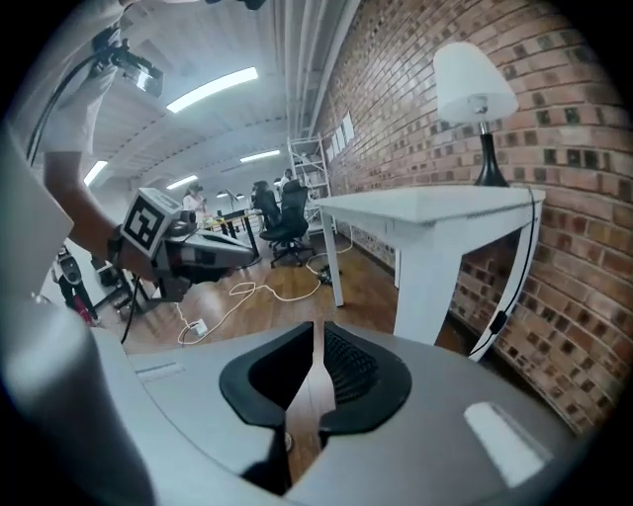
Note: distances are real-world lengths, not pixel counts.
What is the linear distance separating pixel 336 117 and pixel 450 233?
2.193m

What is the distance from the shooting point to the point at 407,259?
159 millimetres

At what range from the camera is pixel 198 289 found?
5.370ft

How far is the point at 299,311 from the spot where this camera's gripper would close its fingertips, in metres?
1.055

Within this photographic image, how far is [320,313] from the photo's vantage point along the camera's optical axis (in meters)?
1.006

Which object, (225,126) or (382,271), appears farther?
(225,126)

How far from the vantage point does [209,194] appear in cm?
408.7

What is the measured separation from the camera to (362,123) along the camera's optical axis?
107.0 centimetres

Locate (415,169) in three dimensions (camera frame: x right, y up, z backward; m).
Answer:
(0.572, 0.467, -0.722)

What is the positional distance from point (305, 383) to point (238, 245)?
0.726 metres

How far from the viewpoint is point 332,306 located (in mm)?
1058

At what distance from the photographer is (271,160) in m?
4.238

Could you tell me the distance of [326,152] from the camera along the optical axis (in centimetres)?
236.3

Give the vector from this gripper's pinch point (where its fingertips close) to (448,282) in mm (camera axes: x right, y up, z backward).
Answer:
(148, 17, -23)

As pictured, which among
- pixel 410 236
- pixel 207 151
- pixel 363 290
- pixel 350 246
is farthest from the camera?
pixel 207 151

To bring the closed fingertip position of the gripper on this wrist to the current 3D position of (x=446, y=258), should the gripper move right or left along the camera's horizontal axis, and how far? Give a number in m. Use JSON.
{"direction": "right", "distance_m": 0.132}

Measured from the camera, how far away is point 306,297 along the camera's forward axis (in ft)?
3.978

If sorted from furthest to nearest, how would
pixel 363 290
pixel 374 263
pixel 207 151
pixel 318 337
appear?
pixel 207 151
pixel 374 263
pixel 363 290
pixel 318 337

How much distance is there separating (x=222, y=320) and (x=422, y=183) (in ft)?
5.690

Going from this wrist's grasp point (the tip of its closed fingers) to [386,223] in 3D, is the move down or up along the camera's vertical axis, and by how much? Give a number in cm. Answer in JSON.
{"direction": "up", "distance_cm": 8.8}

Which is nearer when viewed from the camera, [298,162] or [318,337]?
[318,337]

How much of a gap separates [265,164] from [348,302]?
15.762 feet

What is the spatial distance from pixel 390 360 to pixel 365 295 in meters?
1.142

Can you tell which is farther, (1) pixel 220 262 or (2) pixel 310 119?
(2) pixel 310 119

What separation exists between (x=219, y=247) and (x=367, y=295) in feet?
3.649

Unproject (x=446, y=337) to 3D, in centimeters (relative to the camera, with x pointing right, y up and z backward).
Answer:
(69.5, -47.9, -58.8)

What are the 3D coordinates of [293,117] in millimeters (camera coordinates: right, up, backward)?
(-532, 2838, -2563)
